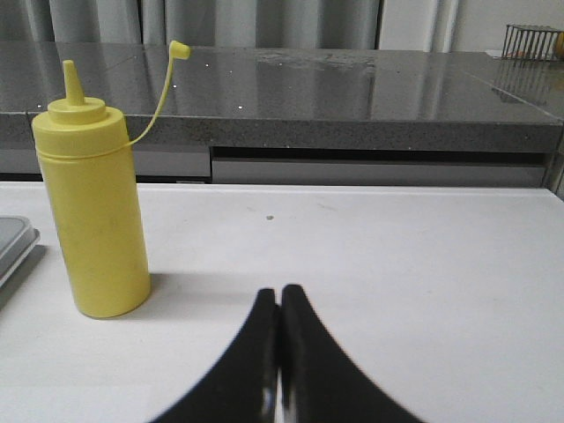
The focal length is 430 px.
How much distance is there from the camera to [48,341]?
1.102ft

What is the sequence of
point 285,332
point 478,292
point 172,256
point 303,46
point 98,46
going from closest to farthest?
point 285,332, point 478,292, point 172,256, point 98,46, point 303,46

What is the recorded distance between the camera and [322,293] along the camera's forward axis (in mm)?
393

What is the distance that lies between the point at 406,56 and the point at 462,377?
0.837 metres

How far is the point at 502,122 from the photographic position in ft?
1.809

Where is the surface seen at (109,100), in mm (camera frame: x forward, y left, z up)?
(605, 235, 140)

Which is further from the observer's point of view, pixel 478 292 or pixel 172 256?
pixel 172 256

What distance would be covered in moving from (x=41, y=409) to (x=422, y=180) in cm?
50.0

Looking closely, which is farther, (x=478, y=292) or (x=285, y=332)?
(x=478, y=292)

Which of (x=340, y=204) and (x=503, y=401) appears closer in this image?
(x=503, y=401)

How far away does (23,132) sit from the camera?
0.555m

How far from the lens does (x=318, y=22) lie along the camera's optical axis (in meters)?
1.078

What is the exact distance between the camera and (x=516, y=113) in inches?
23.10

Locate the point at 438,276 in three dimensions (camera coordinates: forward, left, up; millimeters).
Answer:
(417, -152, -72)

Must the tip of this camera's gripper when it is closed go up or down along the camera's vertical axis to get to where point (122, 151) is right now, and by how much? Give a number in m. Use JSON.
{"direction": "up", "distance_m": 0.068}

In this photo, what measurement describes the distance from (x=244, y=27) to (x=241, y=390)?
44.25 inches

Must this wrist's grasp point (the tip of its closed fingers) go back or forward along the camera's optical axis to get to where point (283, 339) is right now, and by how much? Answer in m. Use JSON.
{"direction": "back", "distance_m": 0.026}

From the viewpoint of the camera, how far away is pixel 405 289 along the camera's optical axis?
399 mm

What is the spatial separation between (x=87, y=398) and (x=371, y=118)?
43.1cm

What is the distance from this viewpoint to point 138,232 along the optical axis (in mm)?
349

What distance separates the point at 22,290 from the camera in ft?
1.274

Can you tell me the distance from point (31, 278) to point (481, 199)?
52.0 cm

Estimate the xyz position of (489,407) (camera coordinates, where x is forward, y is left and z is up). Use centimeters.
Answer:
(29.0, -13.9, -13.7)

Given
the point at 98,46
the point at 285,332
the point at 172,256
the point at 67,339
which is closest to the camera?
the point at 285,332

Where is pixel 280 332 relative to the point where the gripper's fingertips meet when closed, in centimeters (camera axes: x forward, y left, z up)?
(-2.6, 0.3, 0.5)

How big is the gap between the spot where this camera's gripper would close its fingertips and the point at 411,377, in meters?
0.235

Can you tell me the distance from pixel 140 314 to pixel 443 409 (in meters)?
0.240
